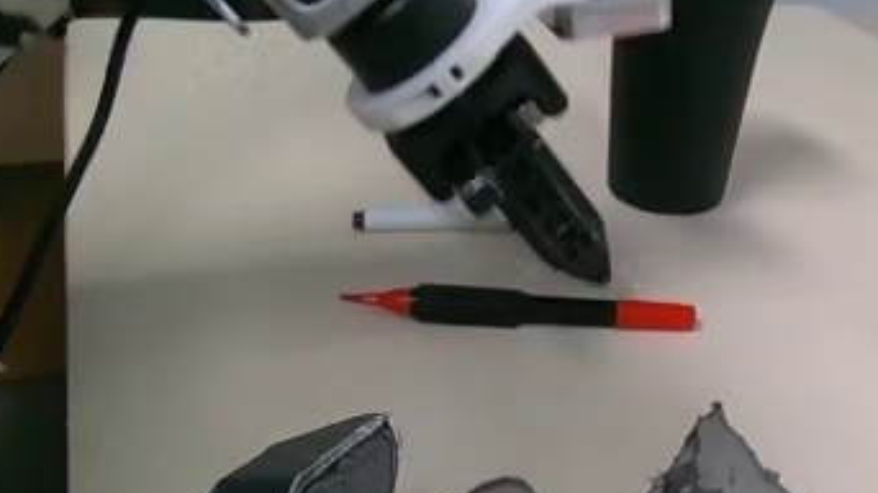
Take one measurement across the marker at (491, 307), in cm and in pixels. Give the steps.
Real size ≈ 14.1 cm
Edges: (342, 300), (696, 317)
Size in the image = sqrt((696 - 342)^2 + (317 - 300)^2) = 354 px
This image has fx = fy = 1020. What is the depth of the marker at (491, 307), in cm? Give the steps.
Depth = focal length * real size / size in the image = 1020 * 14.1 / 354 = 40.6 cm
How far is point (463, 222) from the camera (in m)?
0.46
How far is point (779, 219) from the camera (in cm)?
50.7
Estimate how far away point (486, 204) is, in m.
0.39
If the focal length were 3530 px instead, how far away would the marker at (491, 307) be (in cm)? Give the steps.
Depth = focal length * real size / size in the image = 3530 * 14.1 / 354 = 140.6 cm
